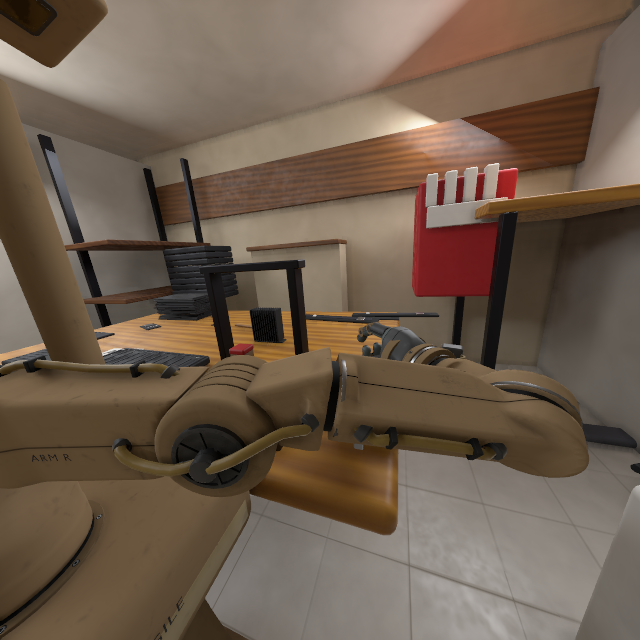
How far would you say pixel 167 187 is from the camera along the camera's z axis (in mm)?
2610

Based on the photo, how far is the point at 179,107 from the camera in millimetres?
1875

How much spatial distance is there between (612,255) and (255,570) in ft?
7.678

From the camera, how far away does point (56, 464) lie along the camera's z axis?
0.153 m

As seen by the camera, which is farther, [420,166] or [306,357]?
[420,166]

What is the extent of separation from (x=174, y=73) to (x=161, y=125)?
0.736m

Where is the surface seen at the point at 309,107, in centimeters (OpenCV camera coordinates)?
(-9.1, -183.7, 199.4)

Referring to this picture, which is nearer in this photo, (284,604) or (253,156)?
(284,604)

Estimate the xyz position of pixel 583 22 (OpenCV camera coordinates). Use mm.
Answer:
(1585, -1789, 1388)

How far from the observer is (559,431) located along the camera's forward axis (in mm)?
136

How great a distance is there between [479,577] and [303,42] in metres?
2.671

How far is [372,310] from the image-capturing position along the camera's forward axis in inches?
91.90

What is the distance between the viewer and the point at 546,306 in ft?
6.159

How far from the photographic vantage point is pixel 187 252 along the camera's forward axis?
2011mm

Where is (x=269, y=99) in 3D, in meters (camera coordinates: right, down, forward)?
(-0.407, -1.776, 1.858)

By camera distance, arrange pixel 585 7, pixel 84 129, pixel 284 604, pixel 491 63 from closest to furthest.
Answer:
pixel 284 604 → pixel 585 7 → pixel 491 63 → pixel 84 129

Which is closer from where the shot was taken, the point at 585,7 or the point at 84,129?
the point at 585,7

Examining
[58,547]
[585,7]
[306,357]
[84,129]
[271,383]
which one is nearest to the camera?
[271,383]

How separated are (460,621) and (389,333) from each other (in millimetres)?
1009

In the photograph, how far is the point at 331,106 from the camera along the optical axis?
196.2cm

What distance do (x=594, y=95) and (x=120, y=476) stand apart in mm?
2721

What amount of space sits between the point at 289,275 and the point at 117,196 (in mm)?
3012

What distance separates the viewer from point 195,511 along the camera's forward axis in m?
0.270
